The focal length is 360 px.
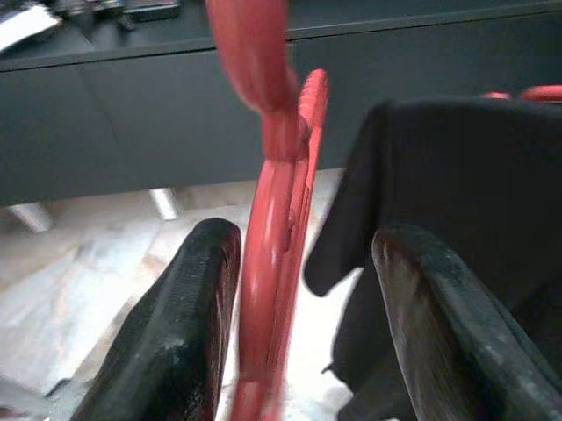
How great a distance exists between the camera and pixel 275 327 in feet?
0.30

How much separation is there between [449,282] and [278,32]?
56 mm

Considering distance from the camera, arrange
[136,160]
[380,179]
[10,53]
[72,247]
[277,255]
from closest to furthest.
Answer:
[277,255]
[380,179]
[10,53]
[136,160]
[72,247]

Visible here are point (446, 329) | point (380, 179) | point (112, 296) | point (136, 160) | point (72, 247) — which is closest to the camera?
point (446, 329)

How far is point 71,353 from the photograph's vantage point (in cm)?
82.7

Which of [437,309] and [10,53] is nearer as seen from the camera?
[437,309]

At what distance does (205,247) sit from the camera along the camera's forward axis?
0.09 metres

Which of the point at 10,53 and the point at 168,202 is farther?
the point at 168,202

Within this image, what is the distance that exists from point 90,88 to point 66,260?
1.896ft

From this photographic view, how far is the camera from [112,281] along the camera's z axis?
0.95 meters

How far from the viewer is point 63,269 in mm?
987

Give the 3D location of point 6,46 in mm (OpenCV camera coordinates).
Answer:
(-486, -288, 618)

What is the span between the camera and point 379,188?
0.889ft

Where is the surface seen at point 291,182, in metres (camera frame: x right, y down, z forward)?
(0.002, -0.008, 0.099)

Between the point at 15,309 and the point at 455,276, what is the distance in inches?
45.37

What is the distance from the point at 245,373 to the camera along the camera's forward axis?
9.0 cm

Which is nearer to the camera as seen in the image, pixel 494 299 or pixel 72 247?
pixel 494 299

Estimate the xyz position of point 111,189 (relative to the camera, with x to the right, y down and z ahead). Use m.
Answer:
(-0.412, -0.049, 0.845)

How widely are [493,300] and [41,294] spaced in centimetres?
113.5

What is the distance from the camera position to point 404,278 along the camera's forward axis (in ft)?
0.26

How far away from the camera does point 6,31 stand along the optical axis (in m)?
0.62

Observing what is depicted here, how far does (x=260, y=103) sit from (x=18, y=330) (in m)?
1.09
